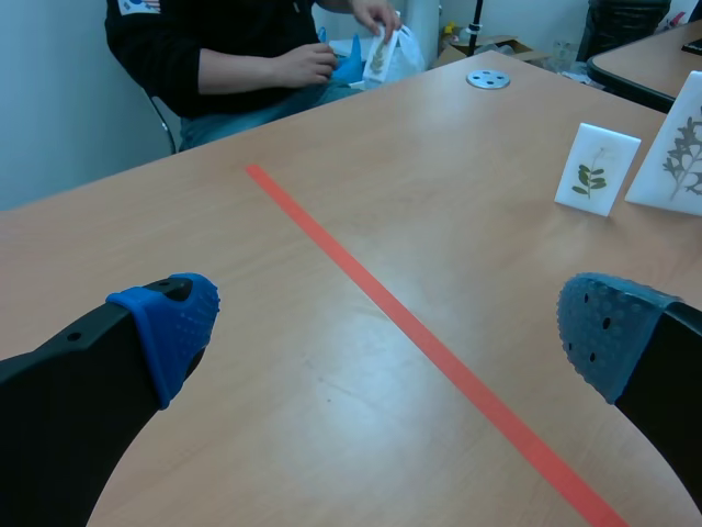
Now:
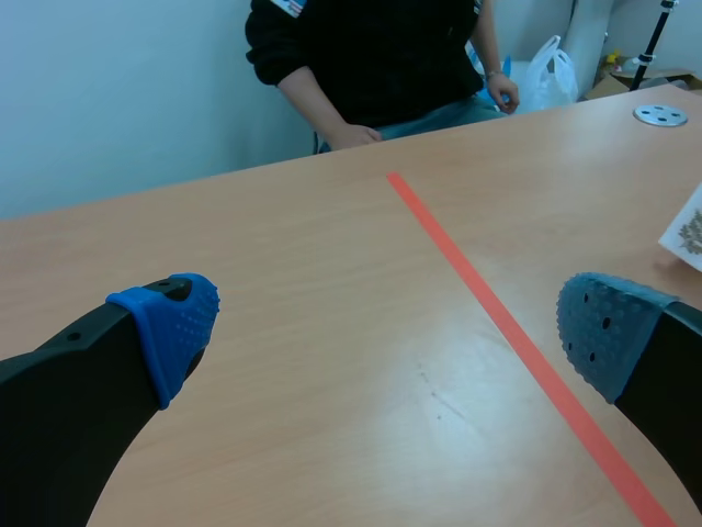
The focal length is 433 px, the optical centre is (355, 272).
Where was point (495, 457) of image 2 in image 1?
[386, 424]
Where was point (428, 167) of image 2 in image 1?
[286, 154]
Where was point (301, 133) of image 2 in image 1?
[153, 134]
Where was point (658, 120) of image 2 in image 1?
[487, 83]
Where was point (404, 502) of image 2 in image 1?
[307, 491]
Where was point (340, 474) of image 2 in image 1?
[240, 483]
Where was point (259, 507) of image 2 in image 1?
out of view
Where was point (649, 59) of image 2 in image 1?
[477, 28]
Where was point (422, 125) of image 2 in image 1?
[279, 111]
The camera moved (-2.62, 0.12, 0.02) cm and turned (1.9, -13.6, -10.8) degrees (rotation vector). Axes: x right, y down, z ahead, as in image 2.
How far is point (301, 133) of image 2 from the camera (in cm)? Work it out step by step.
Match in image 1: (153, 134)
Lens distortion: small
Corrected for the turn = (153, 134) rotated by (-1.9, 13.6, 10.8) degrees = (293, 135)
Disparity in x = 293 - 301 = -8 px, too small to triangulate
Estimated depth: about 118.1 cm
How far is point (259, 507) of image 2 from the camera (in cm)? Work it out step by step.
Match in image 1: out of view, so can't triangulate
Estimated depth: about 30.5 cm
